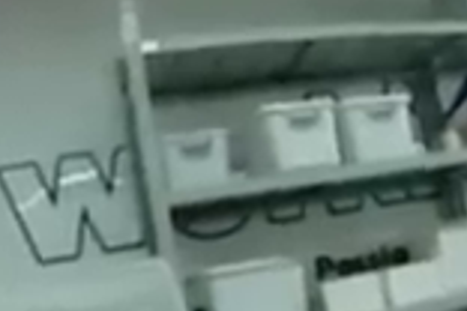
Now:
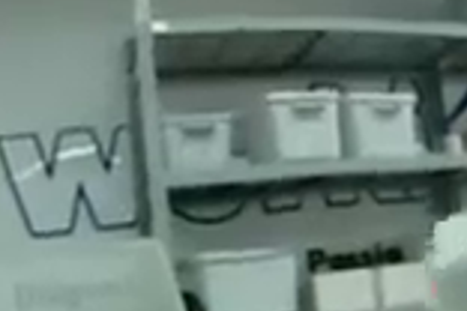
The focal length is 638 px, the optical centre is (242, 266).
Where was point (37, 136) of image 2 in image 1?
[37, 163]
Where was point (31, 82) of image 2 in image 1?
[28, 111]
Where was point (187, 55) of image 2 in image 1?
[179, 73]
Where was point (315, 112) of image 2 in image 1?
[311, 120]
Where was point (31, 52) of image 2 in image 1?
[25, 81]
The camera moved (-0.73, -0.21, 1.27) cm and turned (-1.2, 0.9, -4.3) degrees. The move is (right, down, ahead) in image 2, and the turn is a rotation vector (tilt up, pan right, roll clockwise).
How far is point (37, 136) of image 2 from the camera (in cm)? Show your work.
Same point in image 1: (37, 163)
Lens distortion: too large to triangulate
Estimated depth ≈ 262.7 cm
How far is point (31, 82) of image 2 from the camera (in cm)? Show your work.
Same point in image 1: (28, 111)
Lens distortion: too large to triangulate
Estimated depth ≈ 263.1 cm
